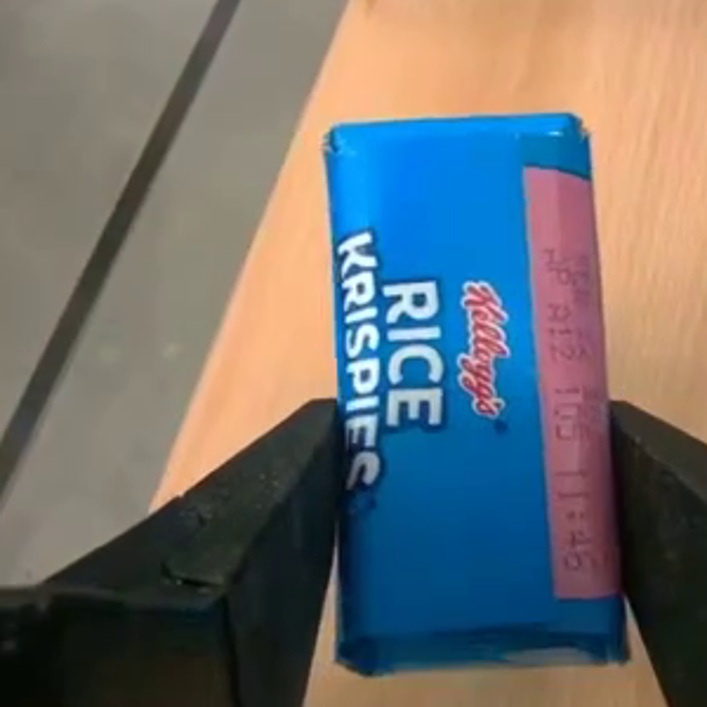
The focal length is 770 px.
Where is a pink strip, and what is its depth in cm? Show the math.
Position in the image: (559, 194)
Endpoints: (558, 173), (586, 596)
Span in pixels = √((586 − 558)² + (596 − 173)²) = 424 px
True span ≈ 5.3 cm
Distance from the camera = focal length × true span / span in pixels = 770 × 5.3 / 424 = 9.6 cm
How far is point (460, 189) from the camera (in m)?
0.100
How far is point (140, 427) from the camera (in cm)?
146.8
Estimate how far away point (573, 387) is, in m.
0.094
